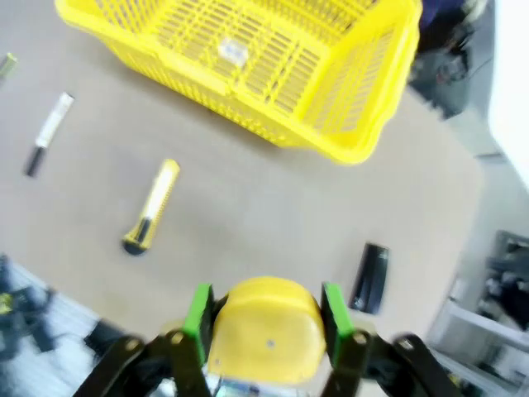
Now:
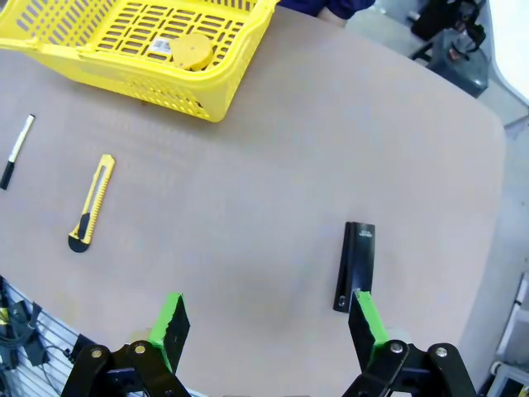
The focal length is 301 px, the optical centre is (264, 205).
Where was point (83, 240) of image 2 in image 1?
[142, 244]
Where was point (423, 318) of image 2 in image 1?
[403, 315]
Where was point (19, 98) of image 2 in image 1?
[49, 69]
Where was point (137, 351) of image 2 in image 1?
on the gripper
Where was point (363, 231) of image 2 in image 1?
[381, 254]
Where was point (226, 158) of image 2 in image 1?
[284, 180]
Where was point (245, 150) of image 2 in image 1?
[301, 176]
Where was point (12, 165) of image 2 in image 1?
[42, 150]
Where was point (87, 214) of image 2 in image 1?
[148, 219]
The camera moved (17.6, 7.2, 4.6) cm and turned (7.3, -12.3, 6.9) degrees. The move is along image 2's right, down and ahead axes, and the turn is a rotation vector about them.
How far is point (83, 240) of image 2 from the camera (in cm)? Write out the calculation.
Match in image 1: (142, 244)
Lens distortion: too large to triangulate
Depth ≈ 36.3 cm
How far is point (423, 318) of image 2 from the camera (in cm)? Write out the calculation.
Match in image 1: (403, 315)
Lens distortion: too large to triangulate
Depth ≈ 38.0 cm
